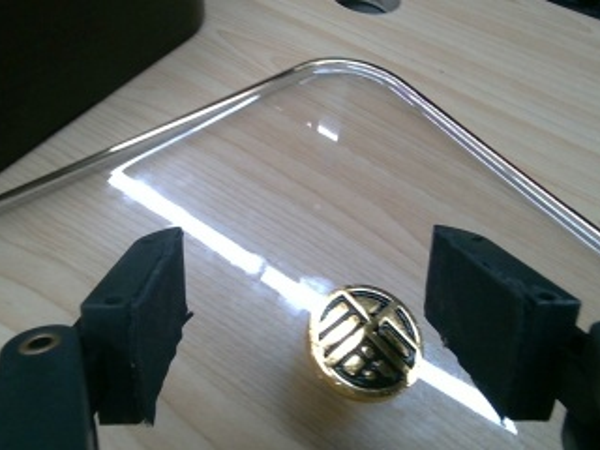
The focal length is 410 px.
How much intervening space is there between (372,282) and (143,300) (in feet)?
0.351

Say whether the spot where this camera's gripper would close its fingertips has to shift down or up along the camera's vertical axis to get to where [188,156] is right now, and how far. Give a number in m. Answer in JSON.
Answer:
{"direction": "up", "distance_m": 0.037}

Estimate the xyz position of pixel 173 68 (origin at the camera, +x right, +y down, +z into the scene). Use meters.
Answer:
(-0.067, -0.083, 0.211)

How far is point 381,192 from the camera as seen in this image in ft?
0.609

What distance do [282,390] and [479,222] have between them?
0.113 metres

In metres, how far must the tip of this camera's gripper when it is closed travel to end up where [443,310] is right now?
0.038

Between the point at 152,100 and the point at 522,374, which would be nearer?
the point at 522,374

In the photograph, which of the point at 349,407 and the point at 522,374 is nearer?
the point at 522,374

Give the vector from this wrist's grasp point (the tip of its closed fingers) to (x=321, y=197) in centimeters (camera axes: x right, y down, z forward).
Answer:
(0.8, -1.8, 6.6)

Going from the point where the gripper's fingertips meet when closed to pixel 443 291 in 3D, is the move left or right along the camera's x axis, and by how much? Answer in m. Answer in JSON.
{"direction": "right", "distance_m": 0.032}

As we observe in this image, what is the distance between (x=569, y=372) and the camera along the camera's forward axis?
0.229ft

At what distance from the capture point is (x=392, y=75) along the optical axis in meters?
0.233

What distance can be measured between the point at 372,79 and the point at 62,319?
0.191 m

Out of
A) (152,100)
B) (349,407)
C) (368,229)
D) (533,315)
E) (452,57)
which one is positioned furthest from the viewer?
(452,57)

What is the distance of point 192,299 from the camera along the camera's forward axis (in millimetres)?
144

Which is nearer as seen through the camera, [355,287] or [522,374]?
[522,374]

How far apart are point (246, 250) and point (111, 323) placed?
3.76 inches

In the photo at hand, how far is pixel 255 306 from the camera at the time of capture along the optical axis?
147mm

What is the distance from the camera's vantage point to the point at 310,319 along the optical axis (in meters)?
0.142

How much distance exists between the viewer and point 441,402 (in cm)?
13.9

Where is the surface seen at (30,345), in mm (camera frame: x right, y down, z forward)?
(-43, 19, 61)

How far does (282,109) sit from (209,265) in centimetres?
9.4

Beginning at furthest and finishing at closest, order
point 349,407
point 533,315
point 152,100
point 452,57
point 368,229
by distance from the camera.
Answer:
point 452,57
point 152,100
point 368,229
point 349,407
point 533,315

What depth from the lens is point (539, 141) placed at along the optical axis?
8.67 inches

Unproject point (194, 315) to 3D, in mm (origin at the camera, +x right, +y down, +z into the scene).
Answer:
(-37, 32, 141)

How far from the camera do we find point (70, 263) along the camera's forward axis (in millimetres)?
144

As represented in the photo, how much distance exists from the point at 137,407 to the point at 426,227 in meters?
0.141
